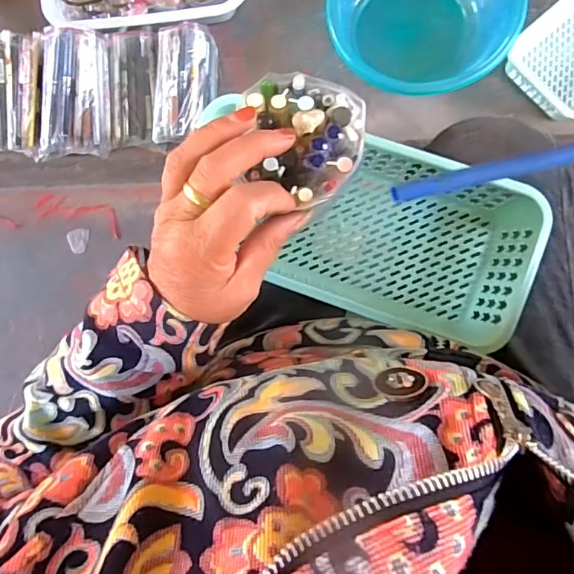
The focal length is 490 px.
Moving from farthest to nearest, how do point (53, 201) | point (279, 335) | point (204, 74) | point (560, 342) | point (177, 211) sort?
1. point (53, 201)
2. point (204, 74)
3. point (560, 342)
4. point (279, 335)
5. point (177, 211)

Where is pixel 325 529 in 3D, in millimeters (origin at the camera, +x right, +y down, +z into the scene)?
(10, 71, 152)

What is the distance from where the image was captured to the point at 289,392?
0.798ft

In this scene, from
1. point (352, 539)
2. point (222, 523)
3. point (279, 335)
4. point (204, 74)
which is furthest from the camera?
point (204, 74)

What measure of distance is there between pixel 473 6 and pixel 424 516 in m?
0.707

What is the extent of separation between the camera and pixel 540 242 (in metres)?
0.383

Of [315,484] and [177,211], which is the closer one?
[315,484]

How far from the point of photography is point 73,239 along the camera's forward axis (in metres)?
0.846

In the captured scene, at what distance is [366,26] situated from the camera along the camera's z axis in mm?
685

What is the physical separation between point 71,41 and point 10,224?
16.90 inches

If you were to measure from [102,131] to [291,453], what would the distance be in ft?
1.854

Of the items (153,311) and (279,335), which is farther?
(279,335)

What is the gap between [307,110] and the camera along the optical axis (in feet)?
0.884

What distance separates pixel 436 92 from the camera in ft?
2.070

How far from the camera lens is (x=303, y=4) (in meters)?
0.687

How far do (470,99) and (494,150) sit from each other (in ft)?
0.994

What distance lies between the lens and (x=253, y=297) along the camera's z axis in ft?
0.928

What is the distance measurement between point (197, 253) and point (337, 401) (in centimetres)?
9.9

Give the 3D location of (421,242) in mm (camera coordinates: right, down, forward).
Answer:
(107, -39, 425)

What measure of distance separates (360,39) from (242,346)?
0.526m

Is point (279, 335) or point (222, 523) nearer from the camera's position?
point (222, 523)

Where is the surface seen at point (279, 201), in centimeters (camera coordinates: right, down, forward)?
(-0.5, -4.4, 24.9)

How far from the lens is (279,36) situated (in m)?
0.666
